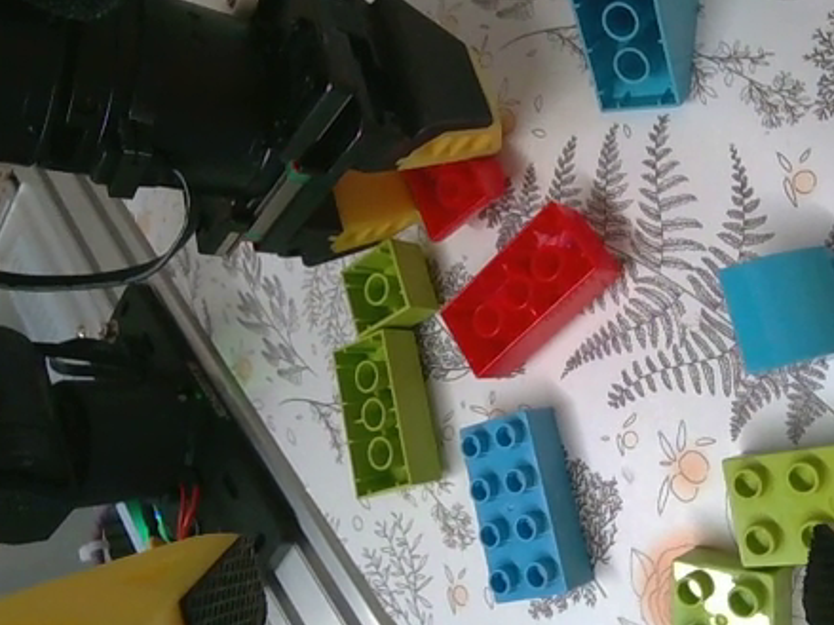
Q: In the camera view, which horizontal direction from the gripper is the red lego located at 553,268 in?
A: Right.
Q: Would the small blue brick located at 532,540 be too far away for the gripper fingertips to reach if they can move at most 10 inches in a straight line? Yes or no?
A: No.
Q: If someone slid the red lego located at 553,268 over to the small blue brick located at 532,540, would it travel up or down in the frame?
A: Down.
